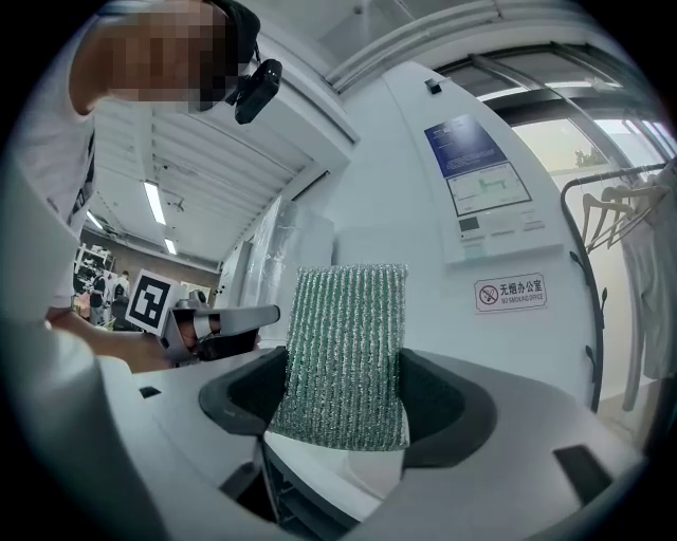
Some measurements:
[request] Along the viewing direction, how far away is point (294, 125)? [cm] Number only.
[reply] 89.9
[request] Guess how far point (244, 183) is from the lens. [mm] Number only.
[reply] 1683
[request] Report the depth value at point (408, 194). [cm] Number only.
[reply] 73.1
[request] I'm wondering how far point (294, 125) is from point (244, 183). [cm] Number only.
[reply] 116.6
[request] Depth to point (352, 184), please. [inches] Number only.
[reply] 42.1
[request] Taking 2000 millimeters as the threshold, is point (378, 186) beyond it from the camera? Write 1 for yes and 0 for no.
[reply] 0
